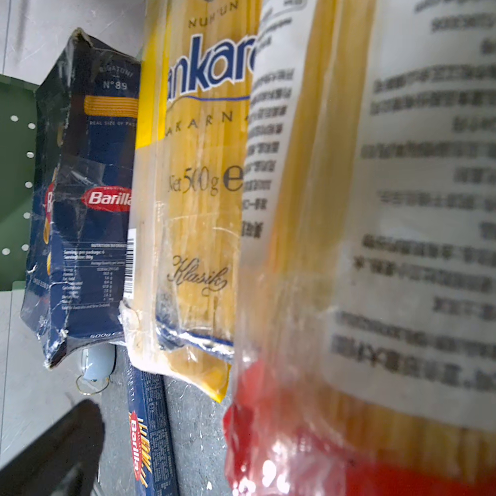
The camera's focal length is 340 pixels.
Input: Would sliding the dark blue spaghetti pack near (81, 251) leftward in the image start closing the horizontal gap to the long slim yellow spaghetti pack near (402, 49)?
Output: No.
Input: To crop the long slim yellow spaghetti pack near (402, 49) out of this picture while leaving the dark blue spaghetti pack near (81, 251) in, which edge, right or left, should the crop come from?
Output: Right.
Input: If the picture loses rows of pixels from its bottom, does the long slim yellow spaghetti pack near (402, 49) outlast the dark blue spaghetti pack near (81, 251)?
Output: Yes.
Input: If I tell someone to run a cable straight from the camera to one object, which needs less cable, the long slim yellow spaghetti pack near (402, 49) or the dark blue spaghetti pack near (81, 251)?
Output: The long slim yellow spaghetti pack.
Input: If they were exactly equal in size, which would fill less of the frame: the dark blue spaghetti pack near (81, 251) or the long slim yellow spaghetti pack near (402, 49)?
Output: The dark blue spaghetti pack.
